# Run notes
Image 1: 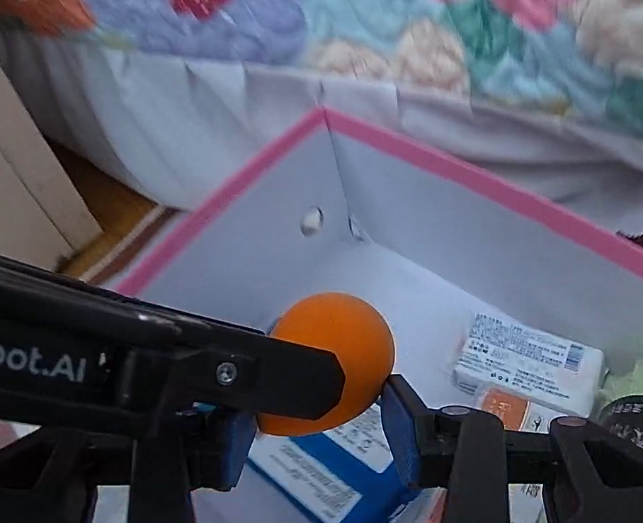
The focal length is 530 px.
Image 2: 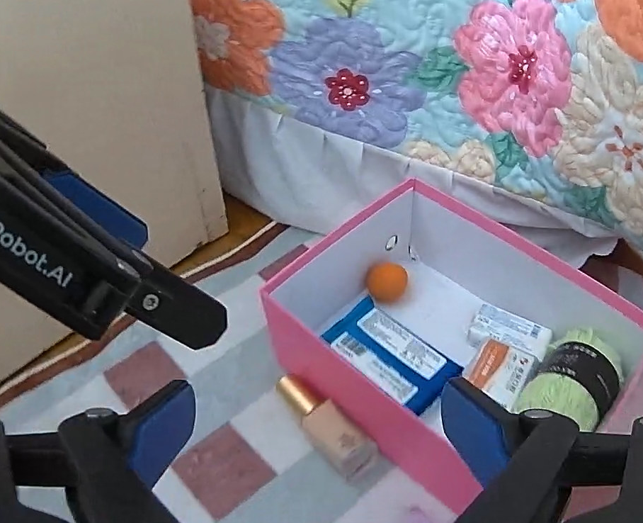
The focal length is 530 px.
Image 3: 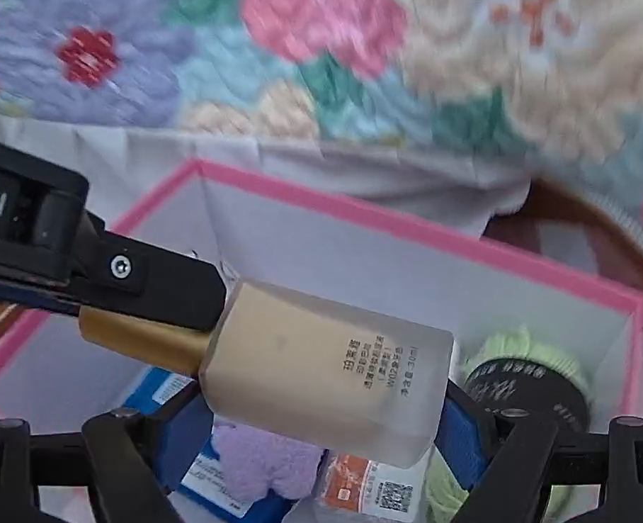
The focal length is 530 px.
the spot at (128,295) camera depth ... 4.4 inches.
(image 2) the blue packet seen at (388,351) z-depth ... 18.9 inches.
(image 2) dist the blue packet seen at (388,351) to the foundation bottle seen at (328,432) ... 4.0 inches.
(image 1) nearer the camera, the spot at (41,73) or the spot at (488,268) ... The spot at (488,268).
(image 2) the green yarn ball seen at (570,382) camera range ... 15.0 inches.
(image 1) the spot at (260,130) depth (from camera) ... 13.5 inches.
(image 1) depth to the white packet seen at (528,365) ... 10.2 inches.
